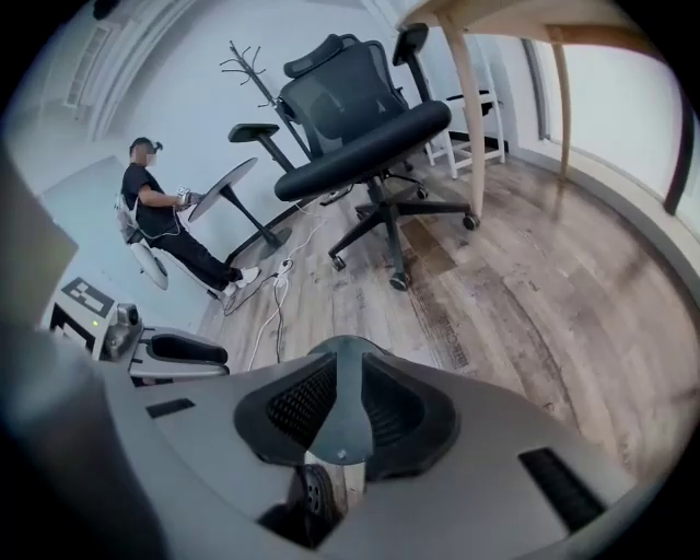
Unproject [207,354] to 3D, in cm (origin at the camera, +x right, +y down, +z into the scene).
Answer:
(-17.0, 9.5, 14.7)

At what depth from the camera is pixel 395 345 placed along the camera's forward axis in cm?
46.9

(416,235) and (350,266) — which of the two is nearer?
(416,235)

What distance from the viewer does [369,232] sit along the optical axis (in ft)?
2.965

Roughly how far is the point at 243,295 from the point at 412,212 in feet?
4.442

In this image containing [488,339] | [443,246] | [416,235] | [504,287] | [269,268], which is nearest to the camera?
[488,339]

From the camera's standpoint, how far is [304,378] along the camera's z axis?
74mm

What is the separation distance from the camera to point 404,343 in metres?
0.459

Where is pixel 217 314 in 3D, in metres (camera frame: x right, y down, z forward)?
(-1.273, 0.382, 1.291)

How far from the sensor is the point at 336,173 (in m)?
0.348

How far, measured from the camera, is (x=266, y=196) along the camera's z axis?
1.745m

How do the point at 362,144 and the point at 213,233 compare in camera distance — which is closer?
the point at 362,144

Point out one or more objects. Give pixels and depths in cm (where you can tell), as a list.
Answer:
- person (164, 213)
- round table (226, 179): 94.3 cm
- wall (197, 82)

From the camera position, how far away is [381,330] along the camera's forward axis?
1.712 feet

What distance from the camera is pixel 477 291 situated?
0.436 metres

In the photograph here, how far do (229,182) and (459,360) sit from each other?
1777 mm

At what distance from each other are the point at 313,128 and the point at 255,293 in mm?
1112

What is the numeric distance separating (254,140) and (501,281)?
96.8 centimetres
